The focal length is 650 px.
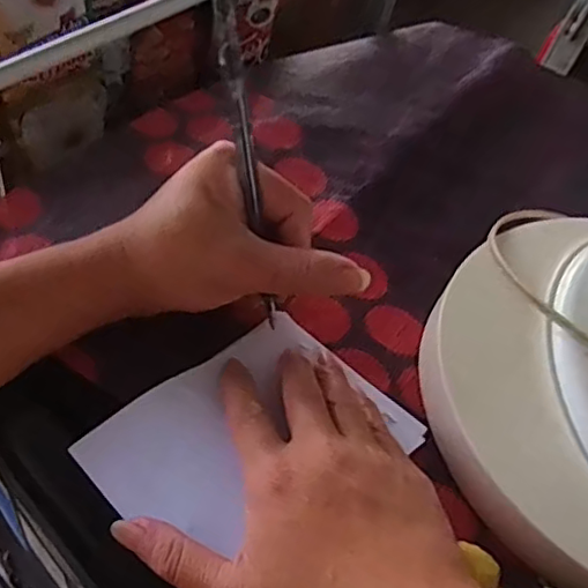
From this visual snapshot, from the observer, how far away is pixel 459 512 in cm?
33.0

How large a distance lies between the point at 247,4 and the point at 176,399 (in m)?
0.471

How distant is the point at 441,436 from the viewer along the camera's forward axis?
0.357m

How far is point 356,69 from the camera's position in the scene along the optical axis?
582 mm

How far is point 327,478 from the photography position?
26.7cm

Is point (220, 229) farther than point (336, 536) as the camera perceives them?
Yes

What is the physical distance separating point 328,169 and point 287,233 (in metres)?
0.148

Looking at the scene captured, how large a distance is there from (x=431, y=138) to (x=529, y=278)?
0.162 meters

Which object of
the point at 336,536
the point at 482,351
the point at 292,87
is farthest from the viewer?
the point at 292,87

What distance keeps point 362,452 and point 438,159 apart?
29.1cm

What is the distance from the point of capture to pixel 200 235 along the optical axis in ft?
1.059

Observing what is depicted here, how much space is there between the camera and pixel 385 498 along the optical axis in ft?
0.875

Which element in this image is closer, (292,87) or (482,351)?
(482,351)

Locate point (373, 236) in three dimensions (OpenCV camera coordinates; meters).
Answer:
(0.048, -0.034, 0.450)

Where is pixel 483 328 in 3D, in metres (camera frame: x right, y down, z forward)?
(0.099, 0.022, 0.381)

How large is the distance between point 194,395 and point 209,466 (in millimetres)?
40

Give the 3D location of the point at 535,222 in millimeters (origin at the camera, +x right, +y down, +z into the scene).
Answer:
(143, -40, 446)

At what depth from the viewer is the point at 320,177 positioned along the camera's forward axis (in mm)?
471

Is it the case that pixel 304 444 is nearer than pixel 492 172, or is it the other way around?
pixel 304 444

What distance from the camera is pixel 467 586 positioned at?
0.799ft

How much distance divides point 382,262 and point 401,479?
18.2 centimetres

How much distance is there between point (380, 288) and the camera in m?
0.423

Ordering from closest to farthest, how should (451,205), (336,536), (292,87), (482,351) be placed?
(336,536) < (482,351) < (451,205) < (292,87)
